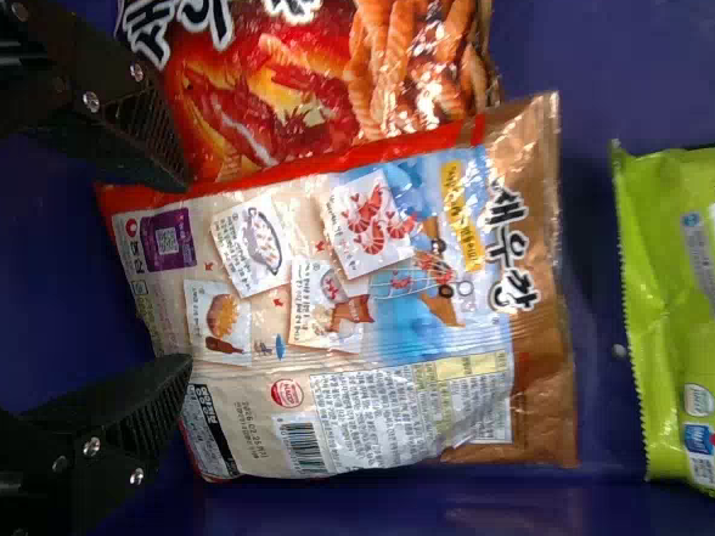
Depth of the red snack bag seen at (321, 68) from the viewer?
Answer: 21.5 centimetres
Depth of the green bag seen at (699, 323) from the viewer?
Answer: 18.3 centimetres
Depth of point (547, 265) from the viewer?
Answer: 19.7 centimetres
Depth of point (579, 396) from the viewer?
Answer: 23.4 centimetres
Depth of point (714, 453) from the viewer?
Answer: 18.1 centimetres
Depth of point (446, 492) from the viewer?
Answer: 22.9 centimetres
Which sits closer to the camera, point (699, 278) or point (111, 6), in this frame?
Answer: point (699, 278)
